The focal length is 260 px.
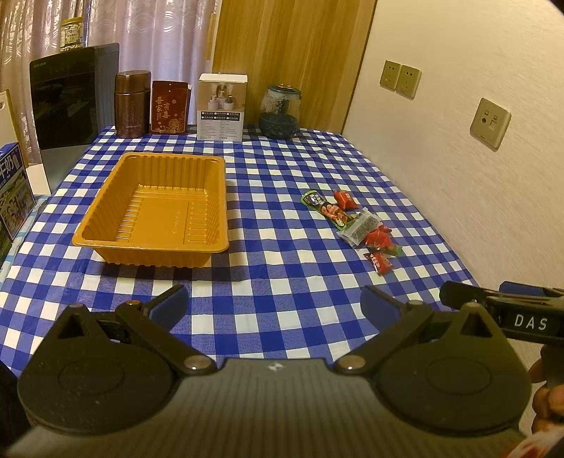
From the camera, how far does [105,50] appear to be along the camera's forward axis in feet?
2.223

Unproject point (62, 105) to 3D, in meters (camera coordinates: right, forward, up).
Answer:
(-0.788, 0.667, 0.441)

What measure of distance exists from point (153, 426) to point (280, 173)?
62.4 cm

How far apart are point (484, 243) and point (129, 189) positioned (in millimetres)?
739

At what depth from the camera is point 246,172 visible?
0.615m

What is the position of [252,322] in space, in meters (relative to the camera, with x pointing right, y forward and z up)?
(-0.027, 0.318, -0.126)

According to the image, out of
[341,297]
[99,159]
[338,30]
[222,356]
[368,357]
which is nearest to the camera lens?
[368,357]

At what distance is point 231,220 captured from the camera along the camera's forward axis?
1.546ft

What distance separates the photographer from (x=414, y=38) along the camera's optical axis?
53.4 centimetres

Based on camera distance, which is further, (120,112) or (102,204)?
(120,112)

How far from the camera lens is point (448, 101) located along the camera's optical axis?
0.481 metres

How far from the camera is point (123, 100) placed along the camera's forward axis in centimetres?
60.5

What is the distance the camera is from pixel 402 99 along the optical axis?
2.091 feet

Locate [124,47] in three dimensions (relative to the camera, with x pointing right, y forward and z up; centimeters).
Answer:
(-91.5, 114.8, 108.1)

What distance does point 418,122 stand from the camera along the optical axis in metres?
0.591

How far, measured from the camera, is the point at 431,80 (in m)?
0.519

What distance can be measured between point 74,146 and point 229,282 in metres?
0.918

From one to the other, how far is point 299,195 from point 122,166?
378mm

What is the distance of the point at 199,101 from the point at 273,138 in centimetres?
26.3

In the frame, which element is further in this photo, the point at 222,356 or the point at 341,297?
the point at 341,297

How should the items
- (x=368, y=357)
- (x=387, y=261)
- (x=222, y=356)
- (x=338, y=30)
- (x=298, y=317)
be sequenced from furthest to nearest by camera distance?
(x=338, y=30) > (x=387, y=261) > (x=298, y=317) > (x=222, y=356) > (x=368, y=357)

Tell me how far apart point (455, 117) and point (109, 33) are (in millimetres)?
1826

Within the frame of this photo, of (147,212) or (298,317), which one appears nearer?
(298,317)
